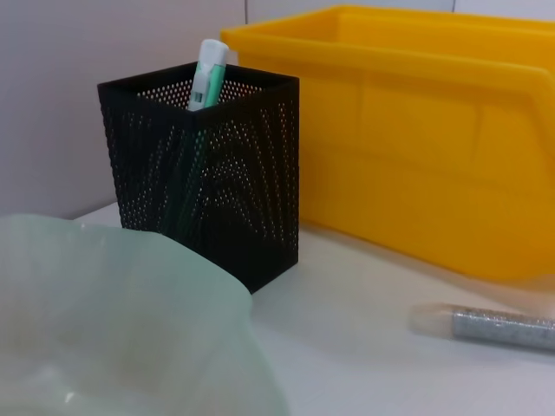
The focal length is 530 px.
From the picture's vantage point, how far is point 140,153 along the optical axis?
0.827 ft

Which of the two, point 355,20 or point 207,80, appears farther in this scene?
point 355,20

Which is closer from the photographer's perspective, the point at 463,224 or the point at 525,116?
the point at 525,116

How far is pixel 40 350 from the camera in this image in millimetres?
239

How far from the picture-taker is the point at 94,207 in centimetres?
37.9

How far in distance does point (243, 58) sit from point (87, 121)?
0.116 metres

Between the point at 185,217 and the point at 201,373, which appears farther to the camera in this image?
the point at 185,217

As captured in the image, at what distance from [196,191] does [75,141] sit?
15.2 cm

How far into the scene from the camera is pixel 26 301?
0.237 m

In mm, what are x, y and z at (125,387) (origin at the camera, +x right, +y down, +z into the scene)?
(-61, 74, 222)

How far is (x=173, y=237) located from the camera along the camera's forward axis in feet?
0.846

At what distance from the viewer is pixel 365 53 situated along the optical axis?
0.878 ft

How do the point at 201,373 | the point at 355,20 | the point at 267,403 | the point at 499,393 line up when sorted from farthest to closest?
the point at 355,20
the point at 499,393
the point at 201,373
the point at 267,403

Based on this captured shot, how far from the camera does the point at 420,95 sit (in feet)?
0.861

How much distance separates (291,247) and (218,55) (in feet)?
0.371

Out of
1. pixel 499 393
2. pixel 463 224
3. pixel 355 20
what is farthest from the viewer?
pixel 355 20

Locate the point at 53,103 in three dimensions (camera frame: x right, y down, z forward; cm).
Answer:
(-13.6, -6.7, 33.2)

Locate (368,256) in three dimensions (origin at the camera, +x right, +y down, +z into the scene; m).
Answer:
(0.058, 0.027, 0.319)

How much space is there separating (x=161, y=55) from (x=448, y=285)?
0.814ft

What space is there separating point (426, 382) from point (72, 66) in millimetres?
273

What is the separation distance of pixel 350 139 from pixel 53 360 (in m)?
0.188

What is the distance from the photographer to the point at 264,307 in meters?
0.279

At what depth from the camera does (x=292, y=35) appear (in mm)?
364
